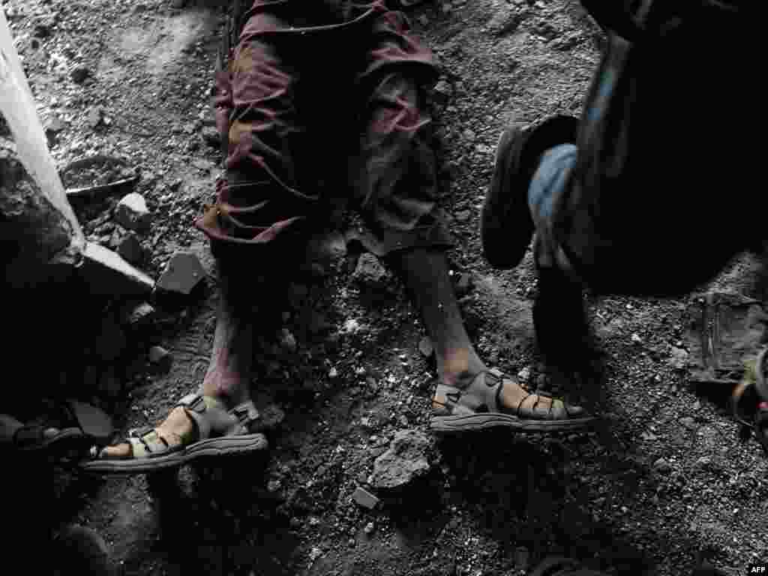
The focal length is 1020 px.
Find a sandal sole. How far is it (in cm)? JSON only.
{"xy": [179, 455], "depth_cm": 143.1}
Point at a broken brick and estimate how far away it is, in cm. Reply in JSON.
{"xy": [181, 274], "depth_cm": 160.1}
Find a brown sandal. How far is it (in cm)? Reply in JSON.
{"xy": [207, 437], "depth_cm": 146.8}
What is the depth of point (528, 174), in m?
1.39
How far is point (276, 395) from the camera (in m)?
1.56
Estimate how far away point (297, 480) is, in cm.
151.0
